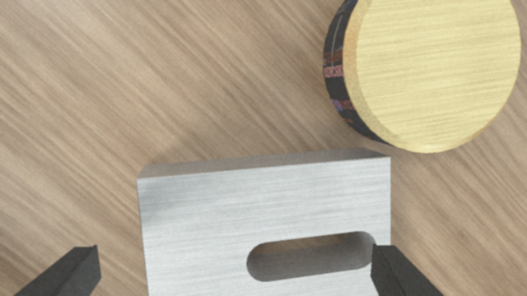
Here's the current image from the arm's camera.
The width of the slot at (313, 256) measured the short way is 1.9 cm.
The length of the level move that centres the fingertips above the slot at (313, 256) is 4.1 cm.
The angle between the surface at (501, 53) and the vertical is 90 deg.
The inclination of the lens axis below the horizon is 77 deg.
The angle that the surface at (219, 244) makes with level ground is 0 deg.
